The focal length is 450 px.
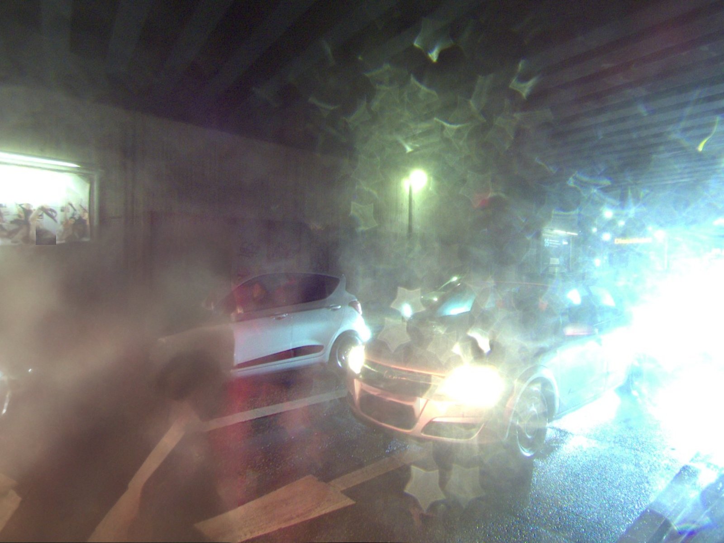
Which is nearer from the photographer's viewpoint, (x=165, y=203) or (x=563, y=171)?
(x=165, y=203)

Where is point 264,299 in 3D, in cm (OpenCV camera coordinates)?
(-130, 36, 595)

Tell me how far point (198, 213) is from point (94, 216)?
2.38m

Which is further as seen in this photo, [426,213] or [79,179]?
[426,213]

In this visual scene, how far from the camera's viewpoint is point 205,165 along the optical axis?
11309 mm

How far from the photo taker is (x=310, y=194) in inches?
533

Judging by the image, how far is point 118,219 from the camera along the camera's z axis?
9.99 m

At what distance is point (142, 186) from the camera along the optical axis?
1035cm

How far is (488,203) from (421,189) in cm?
473

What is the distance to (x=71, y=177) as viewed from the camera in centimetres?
926

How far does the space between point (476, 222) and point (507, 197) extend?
9.41 ft

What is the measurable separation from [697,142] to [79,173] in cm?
1726

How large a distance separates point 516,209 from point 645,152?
703cm

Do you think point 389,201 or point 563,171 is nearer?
point 389,201

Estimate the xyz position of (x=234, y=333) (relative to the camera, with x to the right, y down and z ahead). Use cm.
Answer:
(-149, 70, 525)

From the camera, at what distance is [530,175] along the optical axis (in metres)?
19.3

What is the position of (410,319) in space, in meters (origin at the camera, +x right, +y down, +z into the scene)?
(0.51, 0.49, 4.79)

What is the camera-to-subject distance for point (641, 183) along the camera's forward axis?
2086 cm

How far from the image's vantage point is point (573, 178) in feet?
65.0

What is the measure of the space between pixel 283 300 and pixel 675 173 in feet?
63.3

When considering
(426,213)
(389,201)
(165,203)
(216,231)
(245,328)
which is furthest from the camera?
(426,213)

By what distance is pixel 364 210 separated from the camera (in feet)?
49.5

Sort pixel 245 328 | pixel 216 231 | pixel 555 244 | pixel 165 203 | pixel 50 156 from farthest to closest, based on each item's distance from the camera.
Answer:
pixel 555 244, pixel 216 231, pixel 165 203, pixel 50 156, pixel 245 328
